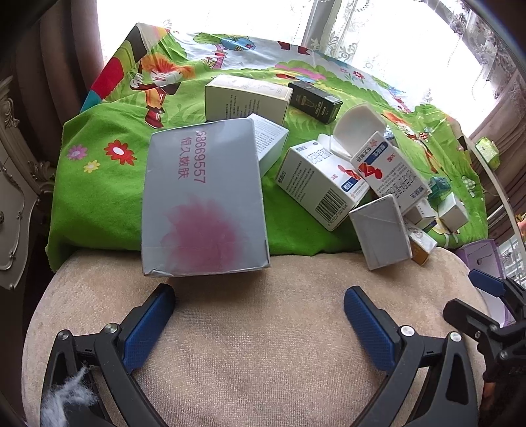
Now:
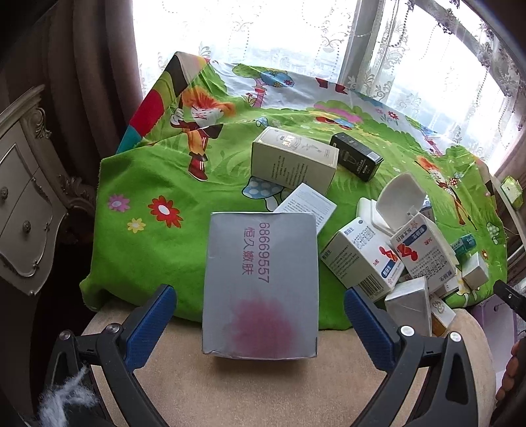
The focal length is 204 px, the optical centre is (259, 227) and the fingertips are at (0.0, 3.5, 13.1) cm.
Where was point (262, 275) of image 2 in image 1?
[197, 177]
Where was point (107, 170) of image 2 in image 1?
[68, 131]
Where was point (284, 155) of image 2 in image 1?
[235, 94]
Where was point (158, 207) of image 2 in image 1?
[113, 148]
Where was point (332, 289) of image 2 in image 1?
[292, 214]
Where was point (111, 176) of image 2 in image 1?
[72, 135]
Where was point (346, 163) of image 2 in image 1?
[304, 107]
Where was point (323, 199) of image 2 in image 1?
[274, 125]
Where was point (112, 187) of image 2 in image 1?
[72, 141]
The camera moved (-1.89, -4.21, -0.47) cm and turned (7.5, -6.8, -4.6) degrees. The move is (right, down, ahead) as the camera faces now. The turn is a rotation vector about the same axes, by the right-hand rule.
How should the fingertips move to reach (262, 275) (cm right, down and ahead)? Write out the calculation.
Same point in image 1: (197, 177)
Lens distortion: small
With the camera's turn undone = (197, 177) rotated by (-7.5, 6.8, 4.6) degrees = (227, 202)
Shift in y = 202 − 275 = -73 px
Pixels from centre = 202 − 227 = -25 px
Depth = (focal length × move down − pixels from centre × move ahead) / shift = (204 × (-4.21) − (-25) × (-0.47)) / (-73) = (-858.84 − 11.75) / (-73) = -870.59 / (-73) = 11.9 cm
Right of the camera = (x − centre x) × depth / focal length = (262 − 259) × 11.9 / 204 = 0.2 cm
Down from the camera = (y − centre y) × depth / focal length = (275 − 227) × 11.9 / 204 = 2.8 cm
Offset = (right, down, depth) − fingertips = (0.2, 2.8, 11.9) − (0.0, 3.5, 13.1) = (0.2, -0.7, -1.2) cm
Is that point where the fingertips would close? yes
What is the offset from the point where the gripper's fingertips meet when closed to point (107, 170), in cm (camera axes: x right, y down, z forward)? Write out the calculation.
Same point in image 1: (68, 131)
Lens distortion: too large to triangulate
Depth by eye ≈ 17.6 cm
Right of the camera ≈ -17.3 cm
Down from the camera ≈ -6.4 cm
Offset = (right, down, depth) − fingertips = (-17.3, -6.4, 17.6) − (0.0, 3.5, 13.1) = (-17.3, -9.9, 4.5) cm
Is that point where the fingertips would close? no
